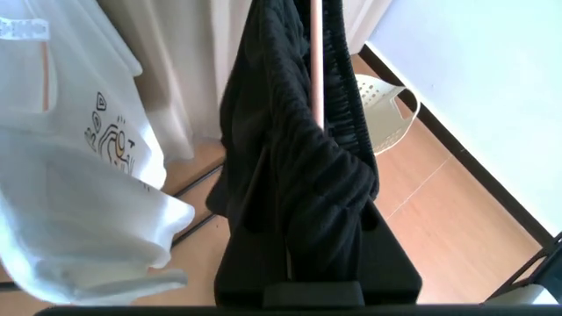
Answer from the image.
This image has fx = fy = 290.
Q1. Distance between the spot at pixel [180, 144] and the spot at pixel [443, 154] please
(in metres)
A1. Somewhere around 1.35 meters.

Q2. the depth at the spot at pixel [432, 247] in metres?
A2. Somewhere near 1.33 meters.

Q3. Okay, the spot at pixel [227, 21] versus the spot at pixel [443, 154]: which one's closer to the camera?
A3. The spot at pixel [227, 21] is nearer the lens.

